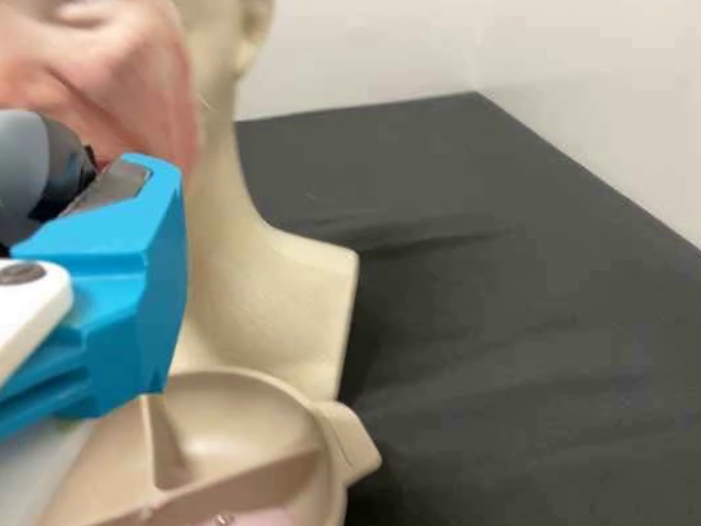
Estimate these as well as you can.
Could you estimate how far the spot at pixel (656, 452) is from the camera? Roughly 31.8 cm from the viewpoint.
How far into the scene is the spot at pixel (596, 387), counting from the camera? About 36.6 cm from the camera.
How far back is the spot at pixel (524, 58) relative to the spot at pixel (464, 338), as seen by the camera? That's about 39.5 cm.
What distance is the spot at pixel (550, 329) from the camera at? Maybe 42.2 cm.
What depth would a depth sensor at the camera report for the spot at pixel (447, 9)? 97.9 cm, roughly.
